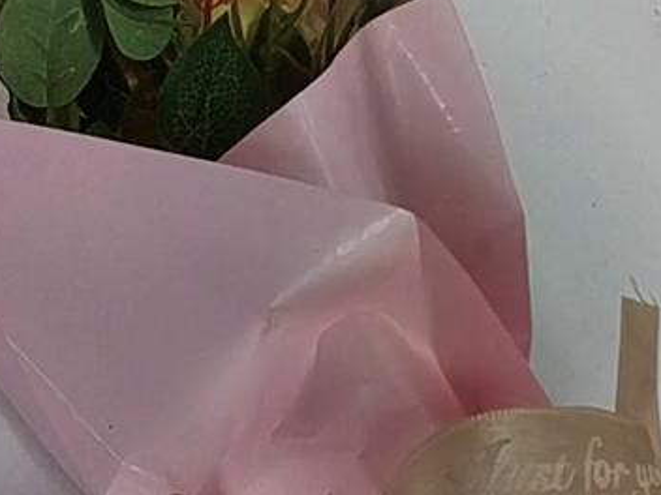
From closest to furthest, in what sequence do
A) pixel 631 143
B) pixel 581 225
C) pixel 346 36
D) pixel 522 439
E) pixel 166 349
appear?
pixel 522 439 → pixel 166 349 → pixel 346 36 → pixel 581 225 → pixel 631 143

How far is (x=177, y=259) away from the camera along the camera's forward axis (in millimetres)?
127

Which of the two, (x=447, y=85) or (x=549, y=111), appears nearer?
(x=447, y=85)

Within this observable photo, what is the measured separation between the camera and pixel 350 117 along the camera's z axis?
0.500 ft

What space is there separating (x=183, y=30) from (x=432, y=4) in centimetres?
7.5

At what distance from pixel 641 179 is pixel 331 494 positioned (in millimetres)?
266

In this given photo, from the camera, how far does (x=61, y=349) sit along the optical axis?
125mm

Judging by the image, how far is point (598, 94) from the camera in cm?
33.9

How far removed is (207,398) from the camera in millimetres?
127

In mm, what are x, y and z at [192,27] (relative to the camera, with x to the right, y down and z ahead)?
(-41, -64, 176)

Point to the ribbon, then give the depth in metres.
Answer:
[538,488], 0.089 metres

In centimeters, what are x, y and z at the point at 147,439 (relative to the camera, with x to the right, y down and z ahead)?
(-3.8, 3.8, 12.3)

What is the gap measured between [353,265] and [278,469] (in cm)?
5.4

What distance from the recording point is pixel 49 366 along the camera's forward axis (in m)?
0.125

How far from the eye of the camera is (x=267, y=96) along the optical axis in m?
0.189

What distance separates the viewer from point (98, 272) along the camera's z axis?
0.416 ft

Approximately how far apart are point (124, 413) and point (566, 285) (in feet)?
0.698

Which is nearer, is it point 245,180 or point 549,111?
point 245,180

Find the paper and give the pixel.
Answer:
[199,282]
